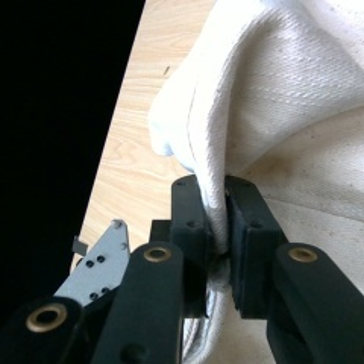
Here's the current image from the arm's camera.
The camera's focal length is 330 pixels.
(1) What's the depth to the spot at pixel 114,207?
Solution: The range from the camera to the spot at pixel 114,207 is 51.7 cm.
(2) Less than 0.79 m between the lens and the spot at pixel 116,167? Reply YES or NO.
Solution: YES
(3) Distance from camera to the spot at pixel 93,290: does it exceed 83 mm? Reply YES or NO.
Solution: YES
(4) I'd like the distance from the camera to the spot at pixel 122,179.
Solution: The range from the camera to the spot at pixel 122,179 is 51.6 cm.
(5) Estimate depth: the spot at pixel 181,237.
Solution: The spot at pixel 181,237 appears at a camera distance of 8.0 cm.
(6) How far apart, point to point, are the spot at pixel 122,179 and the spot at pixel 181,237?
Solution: In the real scene, the spot at pixel 122,179 and the spot at pixel 181,237 are separated by 44.6 cm, point to point.
